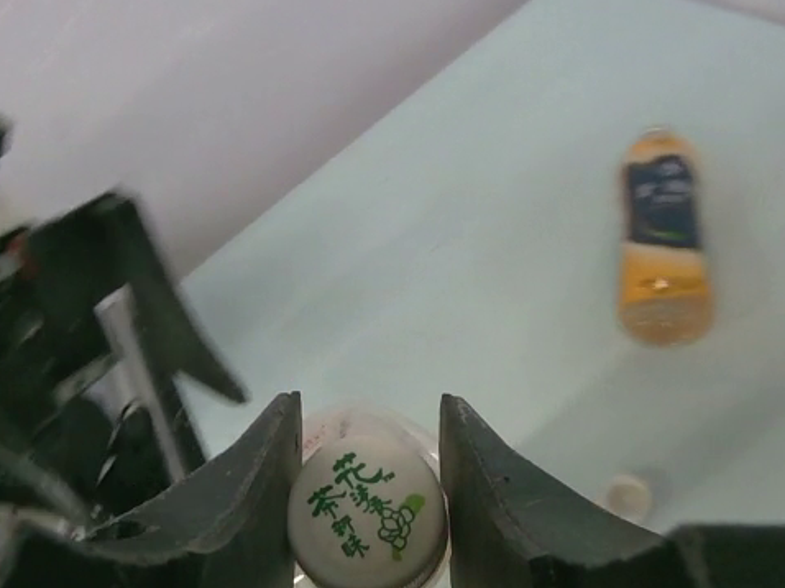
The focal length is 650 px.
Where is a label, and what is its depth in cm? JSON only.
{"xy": [659, 188], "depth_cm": 50.9}
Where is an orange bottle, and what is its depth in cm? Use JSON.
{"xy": [665, 288], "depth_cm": 45.6}
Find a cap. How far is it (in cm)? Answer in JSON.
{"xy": [367, 505], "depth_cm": 12.2}
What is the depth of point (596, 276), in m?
0.56
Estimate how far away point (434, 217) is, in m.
0.68
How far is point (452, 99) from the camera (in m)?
0.78
